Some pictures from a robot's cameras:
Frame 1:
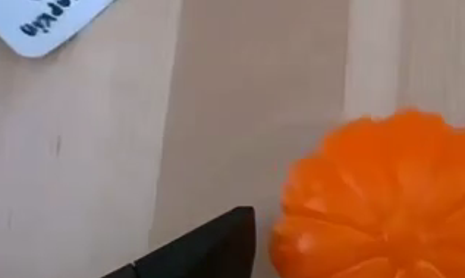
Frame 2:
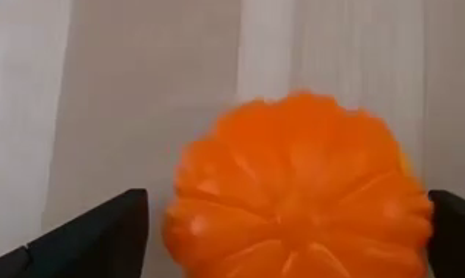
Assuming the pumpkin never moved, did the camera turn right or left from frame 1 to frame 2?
Right
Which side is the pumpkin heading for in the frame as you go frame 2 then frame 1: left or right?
Right
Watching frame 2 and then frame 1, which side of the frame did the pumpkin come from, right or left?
Left
